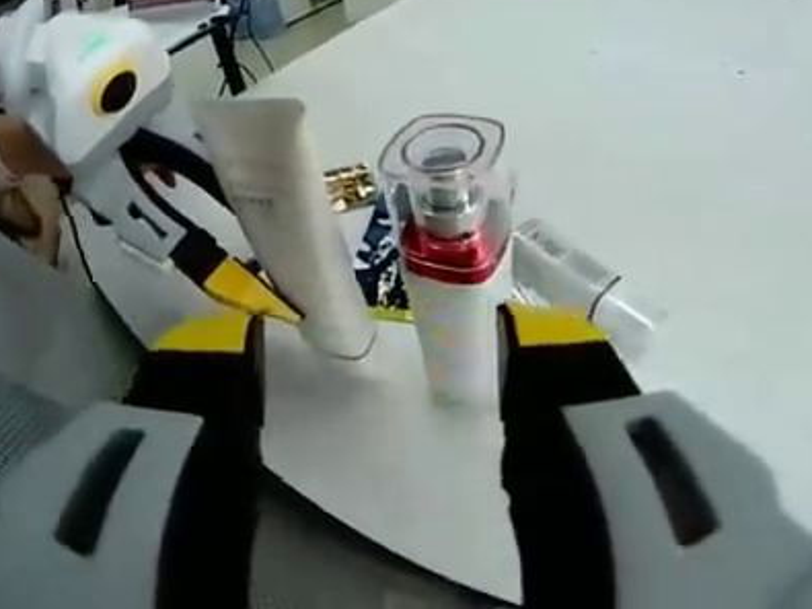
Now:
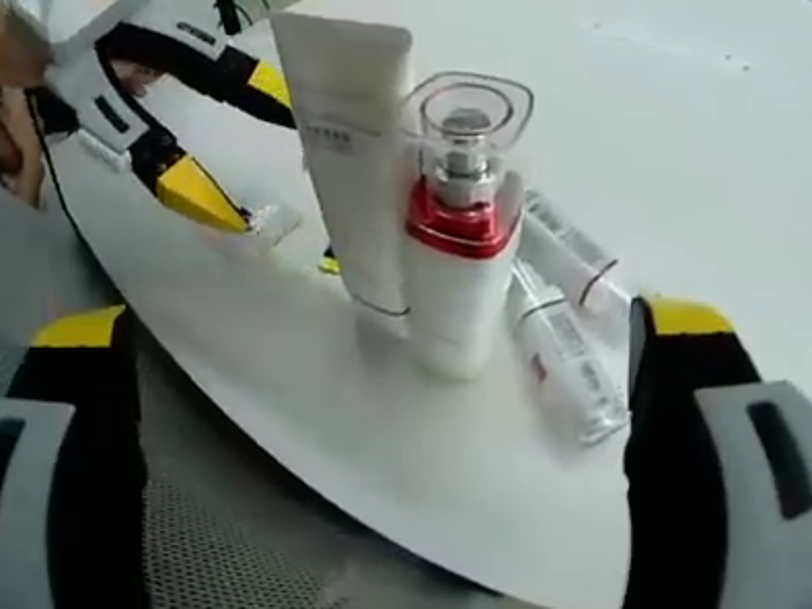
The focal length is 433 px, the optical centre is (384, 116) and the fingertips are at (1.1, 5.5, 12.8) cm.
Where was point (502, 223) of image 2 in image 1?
[491, 248]
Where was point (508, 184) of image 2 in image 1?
[491, 211]
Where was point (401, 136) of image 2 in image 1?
[389, 180]
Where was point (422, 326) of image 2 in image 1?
[429, 355]
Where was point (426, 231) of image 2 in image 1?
[422, 264]
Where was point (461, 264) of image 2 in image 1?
[455, 291]
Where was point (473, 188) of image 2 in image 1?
[459, 219]
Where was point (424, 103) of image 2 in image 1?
[404, 147]
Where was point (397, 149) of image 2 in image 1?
[391, 191]
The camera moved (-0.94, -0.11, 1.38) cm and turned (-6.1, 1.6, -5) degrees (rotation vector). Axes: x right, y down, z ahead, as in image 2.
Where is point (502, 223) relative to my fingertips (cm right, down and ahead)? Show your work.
In image 1: (491, 248)
Lens distortion: small
With the camera's turn undone = (491, 248) rotated by (6.1, -1.6, 5) degrees = (466, 206)
Parallax in x = 466 - 502 = -36 px
Pixels from centre = 466 - 384 = 82 px
Depth = (focal length * move right - pixels from centre * move ahead) / parallax = (433 * (-0.94) - 82 * 1.38) / (-36) = (-407.02 - 113.16) / (-36) = -520.18 / (-36) = 14.4 cm
Right of the camera ~ 4.1 cm
Down from the camera ~ 3.7 cm
From the fingertips = (right, down, depth) - fingertips = (4.1, 3.7, 14.4) - (1.1, 5.5, 12.8) = (3.0, -1.8, 1.6) cm
Between the fingers? no
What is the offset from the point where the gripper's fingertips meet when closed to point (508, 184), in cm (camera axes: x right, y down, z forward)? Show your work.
In image 1: (491, 211)
Lens distortion: small
With the camera's turn undone = (491, 211) rotated by (6.1, -1.6, 5) degrees = (470, 171)
Parallax in x = 470 - 508 = -38 px
Pixels from centre = 470 - 384 = 86 px
Depth = (focal length * move right - pixels from centre * move ahead) / parallax = (433 * (-0.94) - 86 * 1.38) / (-38) = (-407.02 - 118.68) / (-38) = -525.7 / (-38) = 13.8 cm
Right of the camera ~ 4.1 cm
Down from the camera ~ 2.2 cm
From the fingertips = (right, down, depth) - fingertips = (4.1, 2.2, 13.8) - (1.1, 5.5, 12.8) = (3.0, -3.3, 1.0) cm
Between the fingers? no
